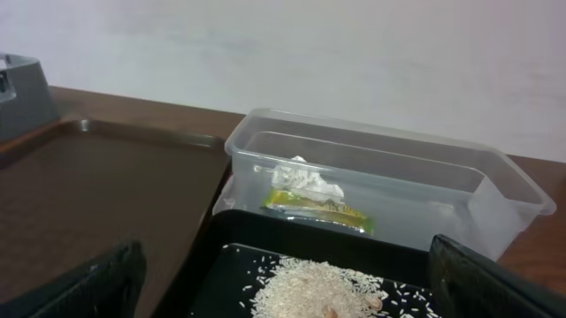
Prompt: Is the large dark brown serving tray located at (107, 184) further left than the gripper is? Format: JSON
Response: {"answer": true}

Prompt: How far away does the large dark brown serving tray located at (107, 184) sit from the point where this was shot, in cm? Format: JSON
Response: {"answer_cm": 37.7}

